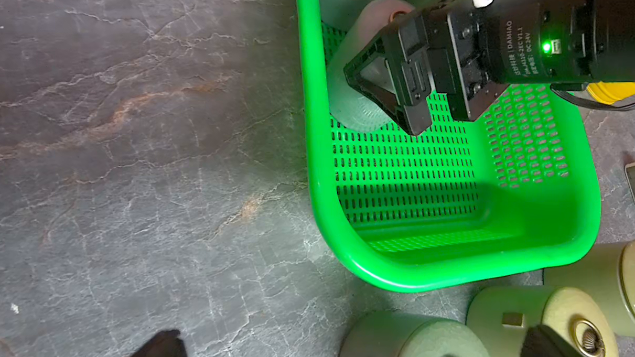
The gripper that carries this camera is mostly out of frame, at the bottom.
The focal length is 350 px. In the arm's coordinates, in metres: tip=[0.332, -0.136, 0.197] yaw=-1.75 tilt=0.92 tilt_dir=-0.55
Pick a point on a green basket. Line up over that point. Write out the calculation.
Green basket: at (467, 203)
Spot straight below the gripper: (241, 312)
Error right in the image ≈ 0.217 m
Error up in the image ≈ 0.093 m
Image right, in the arm's axes = (cos(yaw), sin(yaw)) = (cos(-1.75), sin(-1.75)) = (-0.178, -0.984)
Image up, in the arm's axes = (-sin(yaw), cos(yaw)) = (0.984, -0.178)
Move = error right × image right + error up × image up = 0.217 × (-0.178, -0.984) + 0.093 × (0.984, -0.178) = (0.053, -0.230) m
Goal = tip + move = (0.332, -0.136) + (0.053, -0.230) = (0.385, -0.366) m
Distance to move = √(0.053² + (-0.230)²) = 0.236 m
Already lined up (within 0.02 m)? 0.236 ≥ 0.02, so no
